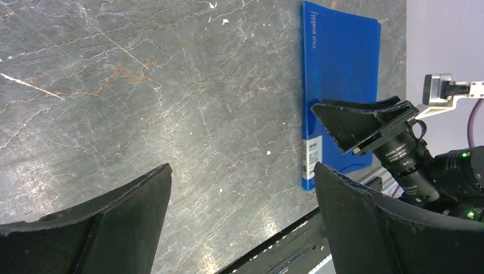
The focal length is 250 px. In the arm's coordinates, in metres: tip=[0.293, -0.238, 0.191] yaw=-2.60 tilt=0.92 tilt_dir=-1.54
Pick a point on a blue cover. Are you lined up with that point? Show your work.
Blue cover: at (340, 33)
Where the gripper would land, going straight down: (162, 138)
Gap right in the picture ~ 0.325 m
Gap up in the picture ~ 0.173 m
Picture right, in the arm's axes = (cos(yaw), sin(yaw)) = (cos(-2.60), sin(-2.60)) = (-0.857, -0.516)
Picture up, in the arm's axes = (-sin(yaw), cos(yaw)) = (0.516, -0.857)
Move = gap right * picture right + gap up * picture up = 0.325 * (-0.857, -0.516) + 0.173 * (0.516, -0.857) = (-0.189, -0.316) m
Goal = tip + move = (0.293, -0.238) + (-0.189, -0.316) = (0.104, -0.554) m
Distance to move = sqrt((-0.189)**2 + (-0.316)**2) = 0.368 m
Lined up (within 0.02 m)? 0.368 >= 0.02, so no
